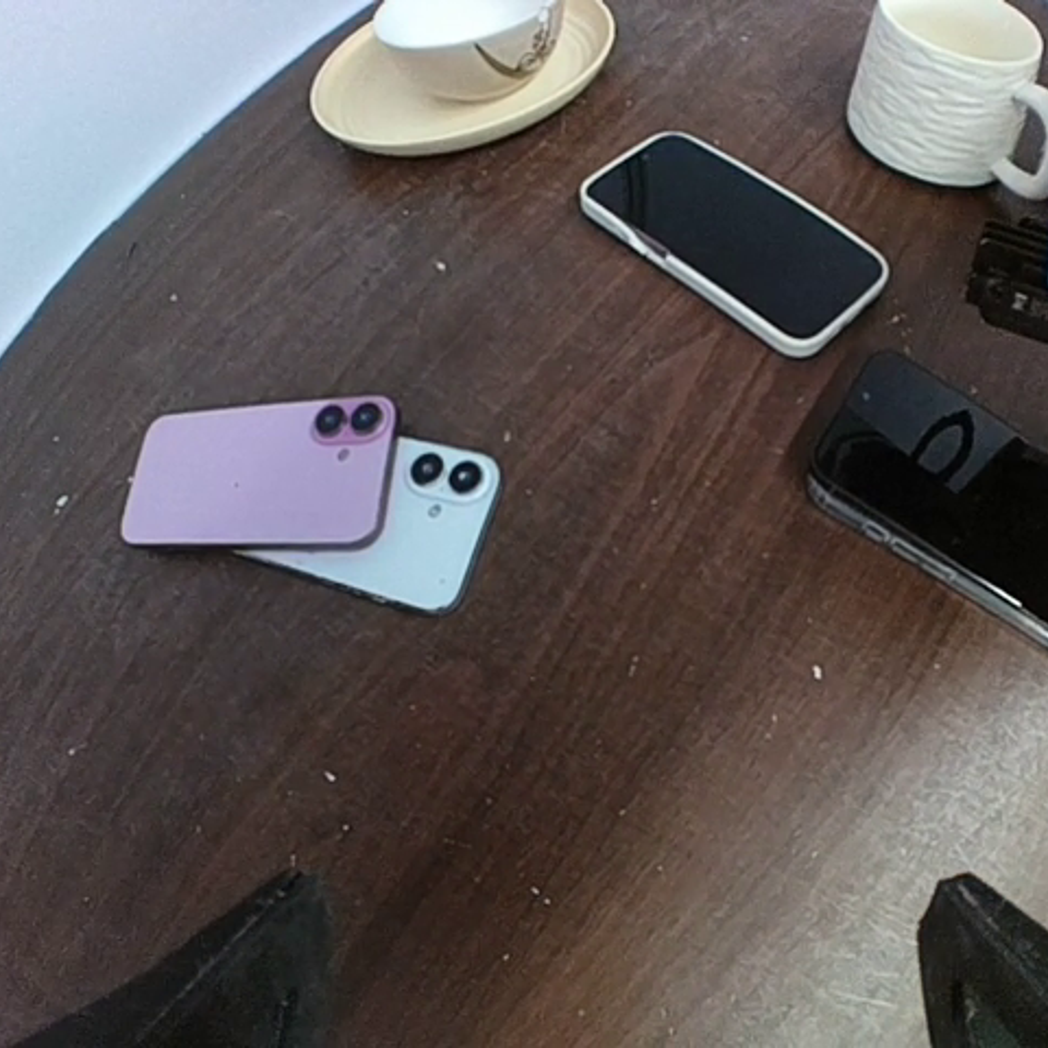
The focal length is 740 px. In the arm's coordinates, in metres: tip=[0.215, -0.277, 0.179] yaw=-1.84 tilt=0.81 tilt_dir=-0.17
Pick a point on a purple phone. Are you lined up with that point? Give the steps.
Purple phone: at (252, 470)
Where the gripper would land if it went straight down: (675, 869)
Offset right in the picture: about -0.185 m
Offset up in the picture: about 0.160 m
Picture right, in the arm's axes = (cos(yaw), sin(yaw)) = (cos(-1.84), sin(-1.84)) = (-0.266, -0.964)
Picture up, in the arm's axes = (-sin(yaw), cos(yaw)) = (0.964, -0.266)
Move = offset right * picture right + offset up * picture up = -0.185 * (-0.266, -0.964) + 0.160 * (0.964, -0.266) = (0.203, 0.136) m
Goal = tip + move = (0.215, -0.277) + (0.203, 0.136) = (0.418, -0.141) m
Distance to move = sqrt(0.203^2 + 0.136^2) = 0.244 m
Lined up (within 0.02 m)? 0.244 >= 0.02, so no
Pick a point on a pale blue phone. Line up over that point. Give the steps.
Pale blue phone: at (418, 525)
Where the gripper would land if it went straight down: (675, 869)
Offset right in the picture: about -0.102 m
Offset up in the picture: about 0.134 m
Picture right, in the arm's axes = (cos(yaw), sin(yaw)) = (cos(-1.84), sin(-1.84)) = (-0.266, -0.964)
Picture up, in the arm's axes = (-sin(yaw), cos(yaw)) = (0.964, -0.266)
Move = offset right * picture right + offset up * picture up = -0.102 * (-0.266, -0.964) + 0.134 * (0.964, -0.266) = (0.156, 0.063) m
Goal = tip + move = (0.215, -0.277) + (0.156, 0.063) = (0.371, -0.214) m
Distance to move = sqrt(0.156^2 + 0.063^2) = 0.168 m
Lined up to begin with (within 0.02 m)? 0.168 >= 0.02, so no
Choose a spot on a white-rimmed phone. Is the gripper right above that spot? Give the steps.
White-rimmed phone: at (732, 236)
Where the gripper would land if it went straight down: (675, 869)
Offset right in the picture: about 0.035 m
Offset up in the picture: about 0.275 m
Picture right, in the arm's axes = (cos(yaw), sin(yaw)) = (cos(-1.84), sin(-1.84)) = (-0.266, -0.964)
Picture up, in the arm's axes = (-sin(yaw), cos(yaw)) = (0.964, -0.266)
Move = offset right * picture right + offset up * picture up = 0.035 * (-0.266, -0.964) + 0.275 * (0.964, -0.266) = (0.256, -0.107) m
Goal = tip + move = (0.215, -0.277) + (0.256, -0.107) = (0.471, -0.384) m
Distance to move = sqrt(0.256^2 + (-0.107)^2) = 0.277 m
Lined up (within 0.02 m)? 0.277 >= 0.02, so no
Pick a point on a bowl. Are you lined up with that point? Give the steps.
Bowl: at (470, 27)
Where the gripper would land if it went straight down: (675, 869)
Offset right in the picture: about -0.095 m
Offset up in the picture: about 0.400 m
Picture right, in the arm's axes = (cos(yaw), sin(yaw)) = (cos(-1.84), sin(-1.84)) = (-0.266, -0.964)
Picture up, in the arm's axes = (-sin(yaw), cos(yaw)) = (0.964, -0.266)
Move = offset right * picture right + offset up * picture up = -0.095 * (-0.266, -0.964) + 0.400 * (0.964, -0.266) = (0.411, -0.015) m
Goal = tip + move = (0.215, -0.277) + (0.411, -0.015) = (0.626, -0.292) m
Distance to move = sqrt(0.411^2 + (-0.015)^2) = 0.411 m
Lined up (within 0.02 m)? 0.411 >= 0.02, so no
